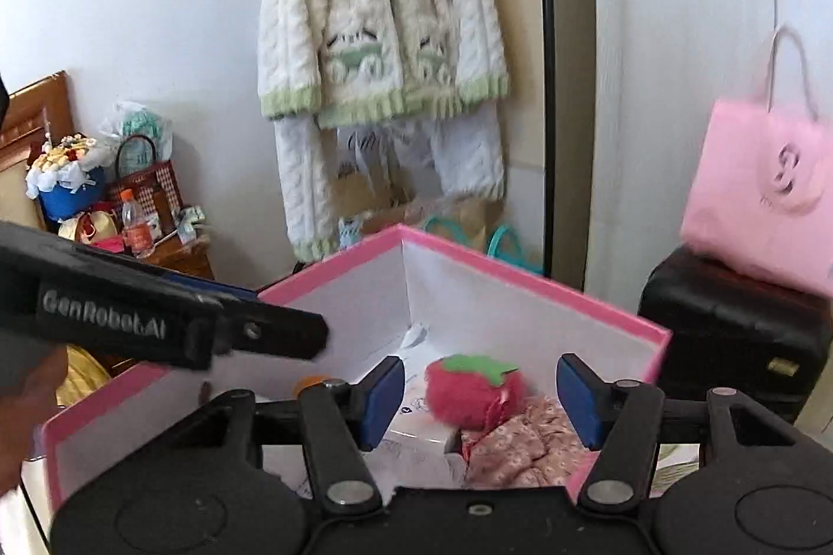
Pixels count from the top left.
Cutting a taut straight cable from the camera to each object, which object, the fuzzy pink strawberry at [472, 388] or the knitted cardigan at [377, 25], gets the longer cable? The knitted cardigan
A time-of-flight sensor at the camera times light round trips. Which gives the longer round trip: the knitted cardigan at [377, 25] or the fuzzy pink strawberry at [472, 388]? The knitted cardigan
